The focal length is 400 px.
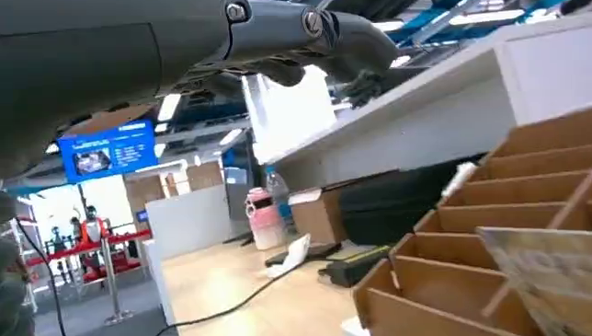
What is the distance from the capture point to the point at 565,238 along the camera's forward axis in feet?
0.315

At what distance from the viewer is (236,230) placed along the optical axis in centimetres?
136.4

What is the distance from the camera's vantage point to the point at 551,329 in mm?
121

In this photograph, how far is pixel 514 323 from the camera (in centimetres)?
14.1

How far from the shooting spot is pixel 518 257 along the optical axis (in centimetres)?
11.3

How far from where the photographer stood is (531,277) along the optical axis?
0.374 feet

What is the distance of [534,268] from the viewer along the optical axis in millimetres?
111

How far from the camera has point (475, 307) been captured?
0.178m
